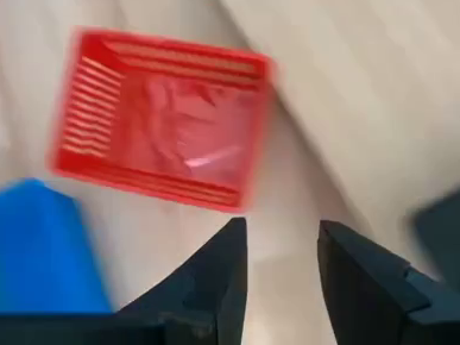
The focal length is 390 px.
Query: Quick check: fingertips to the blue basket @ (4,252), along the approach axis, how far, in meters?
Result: About 0.206 m, forward only.
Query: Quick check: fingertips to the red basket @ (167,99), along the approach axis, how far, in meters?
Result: About 0.244 m, forward only.
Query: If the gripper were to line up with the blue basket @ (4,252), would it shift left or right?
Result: Left, that's it.
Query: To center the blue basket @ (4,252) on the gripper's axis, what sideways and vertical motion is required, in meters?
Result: In the gripper's frame, pointing the fingers straight at the blue basket @ (4,252) calls for a shift of 0.238 m left and 0.143 m down.
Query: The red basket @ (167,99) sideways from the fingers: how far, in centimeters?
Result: 8.5 cm left to line up with the red basket @ (167,99).
